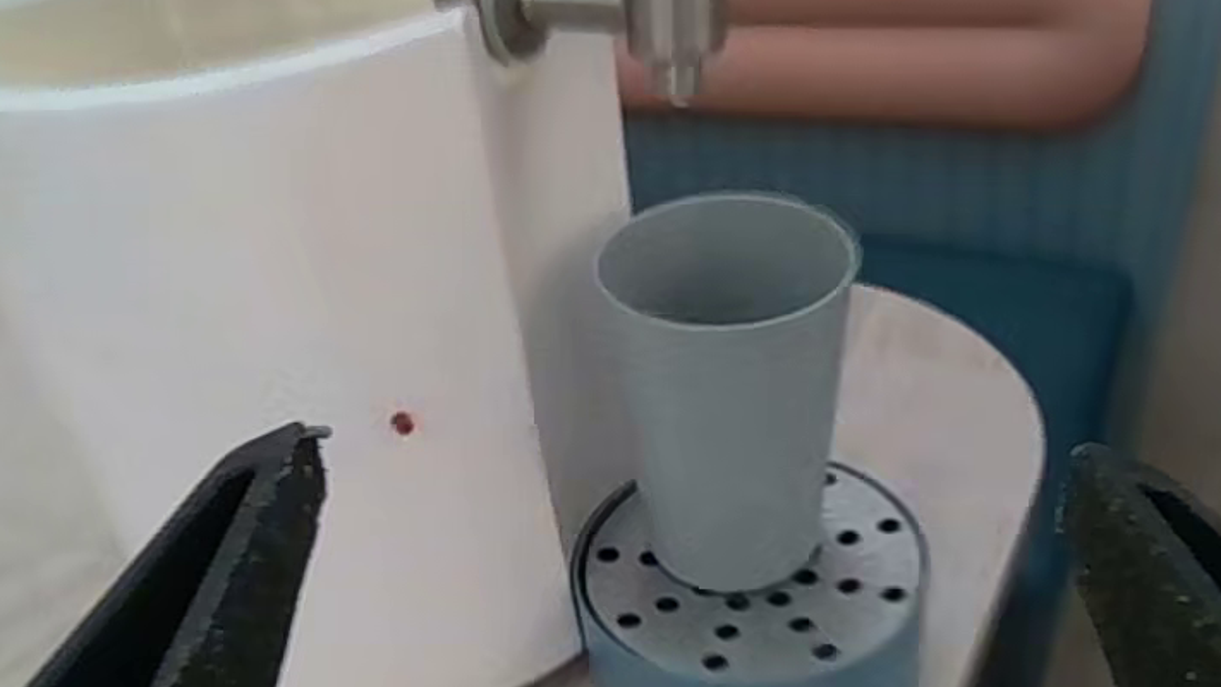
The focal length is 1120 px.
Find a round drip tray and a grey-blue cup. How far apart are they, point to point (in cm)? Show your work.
Round drip tray: at (753, 679), depth ≈ 35.5 cm
Grey-blue cup: at (730, 263), depth ≈ 36.7 cm
Difference across the image ≈ 13.4 cm
Depth difference = 36.7 - 35.5 = 1.2 cm
Distance = √(difference across the image² + depth difference²) = √(13.4² + 1.2²) = 13.5 cm
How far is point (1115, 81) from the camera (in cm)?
104.3
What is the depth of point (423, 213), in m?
0.301
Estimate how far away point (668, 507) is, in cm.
37.0
